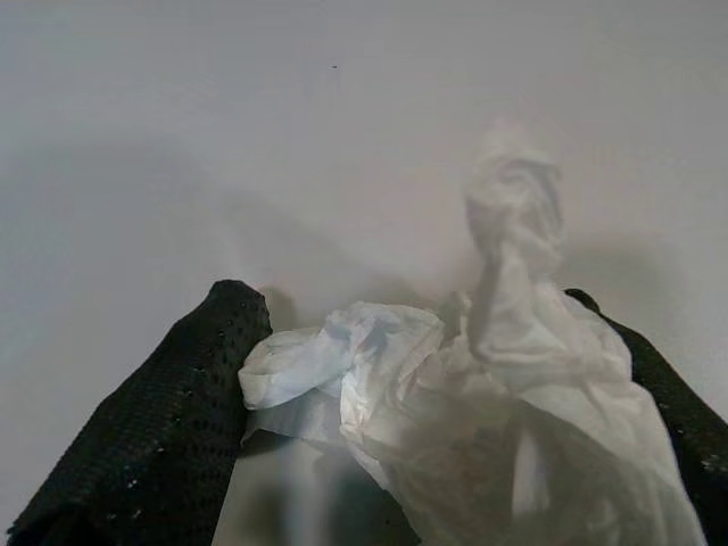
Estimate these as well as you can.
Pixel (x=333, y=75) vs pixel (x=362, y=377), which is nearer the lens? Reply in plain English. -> Pixel (x=362, y=377) is the nearer one.
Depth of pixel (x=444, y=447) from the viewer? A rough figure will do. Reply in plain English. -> Around 7 cm.
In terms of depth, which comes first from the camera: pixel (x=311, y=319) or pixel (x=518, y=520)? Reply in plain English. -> Pixel (x=518, y=520) is nearer.
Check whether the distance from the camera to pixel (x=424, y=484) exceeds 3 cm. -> yes
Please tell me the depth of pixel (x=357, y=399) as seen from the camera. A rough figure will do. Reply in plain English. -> 8 cm.
